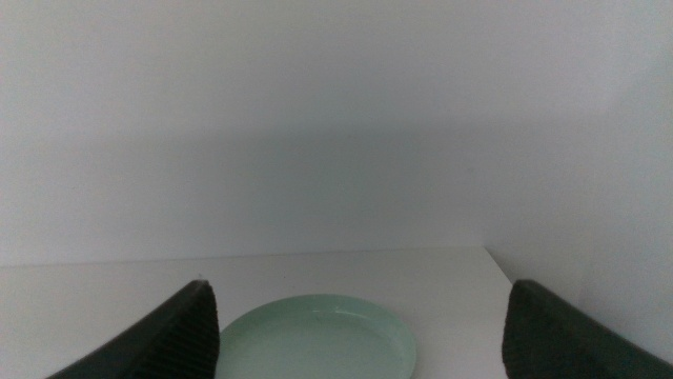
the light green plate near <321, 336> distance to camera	47.9 cm
